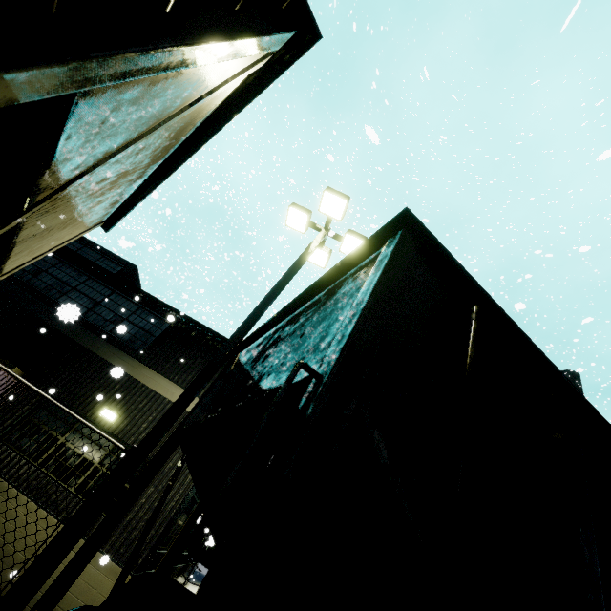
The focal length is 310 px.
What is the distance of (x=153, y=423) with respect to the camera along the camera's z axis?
890 centimetres

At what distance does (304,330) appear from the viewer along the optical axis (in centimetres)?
198

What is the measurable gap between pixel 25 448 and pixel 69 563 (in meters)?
7.99

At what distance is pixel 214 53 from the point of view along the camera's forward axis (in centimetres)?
111

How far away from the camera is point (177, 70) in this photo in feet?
3.44

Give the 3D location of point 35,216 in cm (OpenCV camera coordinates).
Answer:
(-146, -48, 166)

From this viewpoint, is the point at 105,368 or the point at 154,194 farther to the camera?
the point at 105,368

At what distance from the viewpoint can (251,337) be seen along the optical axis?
135 inches

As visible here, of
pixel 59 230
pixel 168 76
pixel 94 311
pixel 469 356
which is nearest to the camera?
pixel 168 76

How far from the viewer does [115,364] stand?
9.75 m

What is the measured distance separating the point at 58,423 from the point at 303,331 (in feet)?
32.9

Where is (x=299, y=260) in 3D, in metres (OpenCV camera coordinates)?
(-0.15, -1.13, 7.62)

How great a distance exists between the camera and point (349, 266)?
216 cm

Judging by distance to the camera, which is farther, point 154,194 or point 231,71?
point 154,194

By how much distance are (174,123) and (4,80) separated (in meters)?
1.13

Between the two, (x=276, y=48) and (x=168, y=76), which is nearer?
(x=168, y=76)

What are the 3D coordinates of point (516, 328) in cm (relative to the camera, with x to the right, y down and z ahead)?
(131, 15, 190)

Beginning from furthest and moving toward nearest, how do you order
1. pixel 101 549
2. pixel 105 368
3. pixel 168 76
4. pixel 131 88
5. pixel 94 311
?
pixel 94 311
pixel 105 368
pixel 101 549
pixel 168 76
pixel 131 88

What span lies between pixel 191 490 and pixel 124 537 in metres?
1.66

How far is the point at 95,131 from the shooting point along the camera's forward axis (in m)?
1.15

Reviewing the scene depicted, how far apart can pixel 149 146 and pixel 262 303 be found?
16.0ft

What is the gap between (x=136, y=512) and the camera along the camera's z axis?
757cm

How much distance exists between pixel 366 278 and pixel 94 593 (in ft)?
30.8
